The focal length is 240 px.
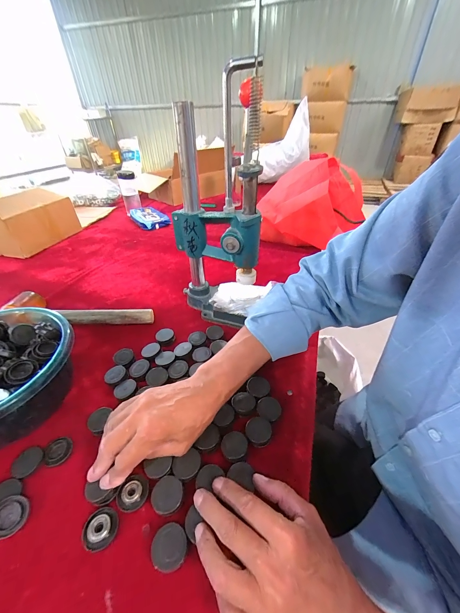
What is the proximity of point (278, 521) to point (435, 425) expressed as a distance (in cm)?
17.2

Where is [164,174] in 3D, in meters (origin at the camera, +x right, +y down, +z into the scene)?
(-0.339, -0.686, 1.262)

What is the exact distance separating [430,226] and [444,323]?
0.10 meters

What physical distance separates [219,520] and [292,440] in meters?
0.13

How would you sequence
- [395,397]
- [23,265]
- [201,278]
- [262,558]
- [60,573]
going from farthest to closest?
[23,265] → [201,278] → [395,397] → [60,573] → [262,558]

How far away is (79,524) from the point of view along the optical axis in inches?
9.91

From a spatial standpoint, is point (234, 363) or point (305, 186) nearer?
point (234, 363)

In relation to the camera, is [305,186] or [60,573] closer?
[60,573]

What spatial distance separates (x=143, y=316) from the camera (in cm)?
48.4

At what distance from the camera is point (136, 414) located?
10.07 inches

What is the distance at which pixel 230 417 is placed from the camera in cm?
32.4

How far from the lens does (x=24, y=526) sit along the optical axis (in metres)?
0.25

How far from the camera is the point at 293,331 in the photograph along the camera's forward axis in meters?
0.33

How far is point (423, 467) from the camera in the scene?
26.0 cm

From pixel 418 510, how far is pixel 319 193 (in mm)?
602

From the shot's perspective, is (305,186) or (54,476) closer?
(54,476)

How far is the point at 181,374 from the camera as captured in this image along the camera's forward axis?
0.38m

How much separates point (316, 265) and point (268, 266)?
37.6 cm

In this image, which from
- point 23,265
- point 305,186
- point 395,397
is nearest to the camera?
point 395,397

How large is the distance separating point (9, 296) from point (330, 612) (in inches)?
30.74

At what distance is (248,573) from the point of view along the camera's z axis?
7.56 inches

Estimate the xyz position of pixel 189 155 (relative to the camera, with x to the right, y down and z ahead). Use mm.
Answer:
(-64, -238, 384)

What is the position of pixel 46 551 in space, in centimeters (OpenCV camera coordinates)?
(-17.7, 23.7, 23.6)
